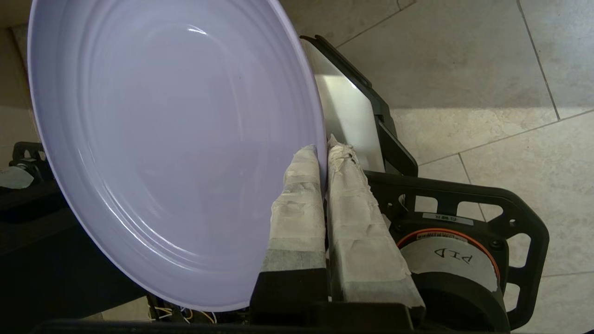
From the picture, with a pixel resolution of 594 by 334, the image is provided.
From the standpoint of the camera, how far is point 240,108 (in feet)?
0.542

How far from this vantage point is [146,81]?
0.183 metres

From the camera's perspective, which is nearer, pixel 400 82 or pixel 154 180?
pixel 154 180

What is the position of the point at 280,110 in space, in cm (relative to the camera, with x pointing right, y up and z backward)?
(-0.9, 3.0, -15.3)

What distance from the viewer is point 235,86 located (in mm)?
162

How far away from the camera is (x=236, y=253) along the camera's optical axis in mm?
190

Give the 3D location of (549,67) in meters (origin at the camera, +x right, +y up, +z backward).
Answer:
(0.458, 0.185, -0.539)

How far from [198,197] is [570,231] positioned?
2.476 ft

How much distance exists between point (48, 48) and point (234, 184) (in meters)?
0.139

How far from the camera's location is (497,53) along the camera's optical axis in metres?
0.565

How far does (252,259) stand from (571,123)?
0.665 meters

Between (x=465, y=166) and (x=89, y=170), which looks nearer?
(x=89, y=170)

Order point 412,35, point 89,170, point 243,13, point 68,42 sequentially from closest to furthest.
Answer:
1. point 243,13
2. point 68,42
3. point 89,170
4. point 412,35

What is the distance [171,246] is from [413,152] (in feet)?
1.970

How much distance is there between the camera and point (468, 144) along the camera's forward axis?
2.074 ft

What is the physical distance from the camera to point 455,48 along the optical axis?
591mm

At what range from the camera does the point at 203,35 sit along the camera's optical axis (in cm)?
16.0

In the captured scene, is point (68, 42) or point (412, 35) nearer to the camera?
point (68, 42)

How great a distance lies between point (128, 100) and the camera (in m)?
0.191

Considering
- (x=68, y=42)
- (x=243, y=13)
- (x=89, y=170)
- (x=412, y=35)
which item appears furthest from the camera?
(x=412, y=35)

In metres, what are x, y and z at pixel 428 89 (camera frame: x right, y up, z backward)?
(0.276, 0.168, -0.633)

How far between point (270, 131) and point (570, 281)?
0.811m

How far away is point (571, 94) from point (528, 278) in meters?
0.475
